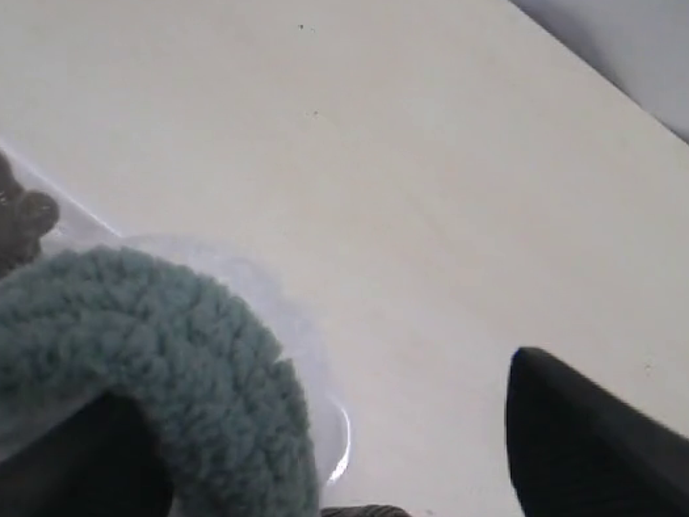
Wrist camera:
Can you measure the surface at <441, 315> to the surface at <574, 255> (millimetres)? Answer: The distance is about 108mm.
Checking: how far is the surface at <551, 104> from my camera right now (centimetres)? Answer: I'd estimate 45cm.
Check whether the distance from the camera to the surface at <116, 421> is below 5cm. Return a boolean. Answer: false
